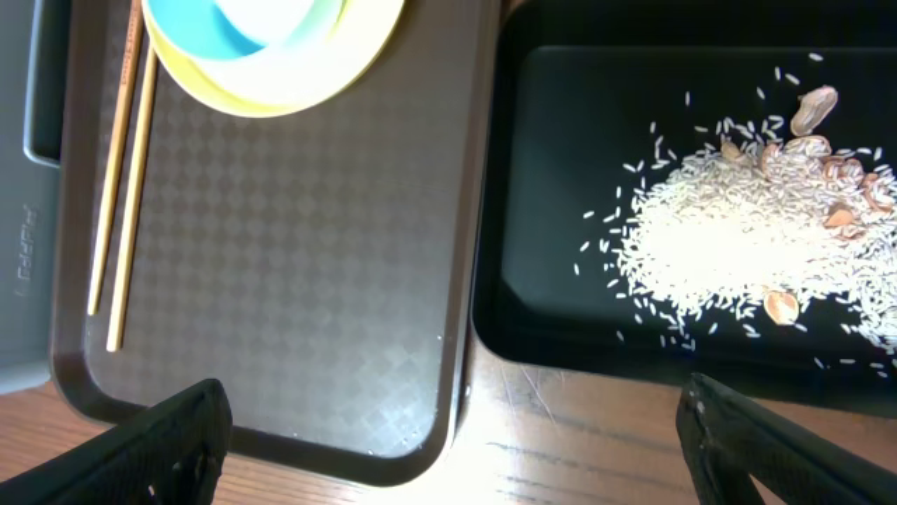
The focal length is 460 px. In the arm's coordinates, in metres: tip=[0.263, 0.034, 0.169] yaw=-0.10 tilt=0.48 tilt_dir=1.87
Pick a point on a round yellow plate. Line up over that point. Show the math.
Round yellow plate: pixel (356, 58)
Going straight down, the gripper lands at: (505, 313)
Error right in the image ≈ -0.091 m
Error up in the image ≈ 0.156 m
Image right, in the arm's axes = (cos(yaw), sin(yaw)) = (cos(-0.10), sin(-0.10)) = (0.995, -0.100)
Image up, in the arm's axes = (-sin(yaw), cos(yaw)) = (0.100, 0.995)
Move = error right · image right + error up · image up = -0.091 · (0.995, -0.100) + 0.156 · (0.100, 0.995) = (-0.075, 0.164) m
Goal = tip + move = (0.263, 0.034) + (-0.075, 0.164) = (0.188, 0.198) m
Distance to move = √((-0.075)² + 0.164²) = 0.180 m
Lined up before moving (within 0.02 m)? 0.180 ≥ 0.02, so no
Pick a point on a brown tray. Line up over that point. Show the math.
Brown tray: pixel (303, 253)
Going straight down, the gripper lands at: (505, 313)
Error right in the image ≈ -0.131 m
Error up in the image ≈ 0.035 m
Image right, in the arm's axes = (cos(yaw), sin(yaw)) = (cos(-0.10), sin(-0.10)) = (0.995, -0.100)
Image up, in the arm's axes = (-sin(yaw), cos(yaw)) = (0.100, 0.995)
Move = error right · image right + error up · image up = -0.131 · (0.995, -0.100) + 0.035 · (0.100, 0.995) = (-0.127, 0.048) m
Goal = tip + move = (0.263, 0.034) + (-0.127, 0.048) = (0.136, 0.082) m
Distance to move = √((-0.127)² + 0.048²) = 0.136 m
Lined up before moving (within 0.02 m)? 0.136 ≥ 0.02, so no
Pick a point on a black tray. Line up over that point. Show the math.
Black tray: pixel (599, 61)
Going straight down, the gripper lands at: (505, 313)
Error right in the image ≈ 0.053 m
Error up in the image ≈ 0.145 m
Image right, in the arm's axes = (cos(yaw), sin(yaw)) = (cos(-0.10), sin(-0.10)) = (0.995, -0.100)
Image up, in the arm's axes = (-sin(yaw), cos(yaw)) = (0.100, 0.995)
Move = error right · image right + error up · image up = 0.053 · (0.995, -0.100) + 0.145 · (0.100, 0.995) = (0.067, 0.139) m
Goal = tip + move = (0.263, 0.034) + (0.067, 0.139) = (0.330, 0.173) m
Distance to move = √(0.067² + 0.139²) = 0.154 m
Lined up before moving (within 0.02 m)? 0.154 ≥ 0.02, so no
